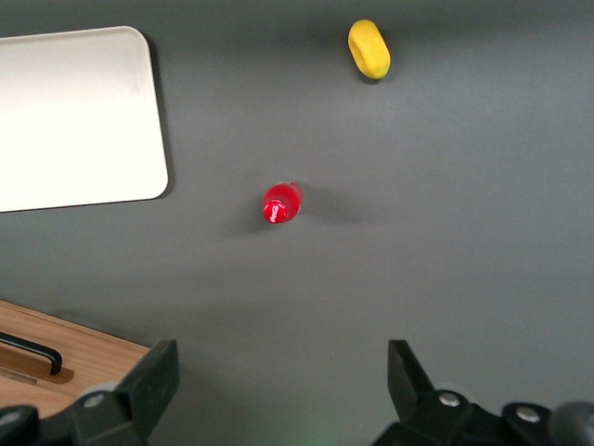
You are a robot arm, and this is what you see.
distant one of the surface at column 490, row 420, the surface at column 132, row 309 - The surface at column 132, row 309.
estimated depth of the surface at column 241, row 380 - 0.66 m.
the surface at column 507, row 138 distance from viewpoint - 0.58 m.
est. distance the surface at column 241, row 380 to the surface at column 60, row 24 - 0.67 m.
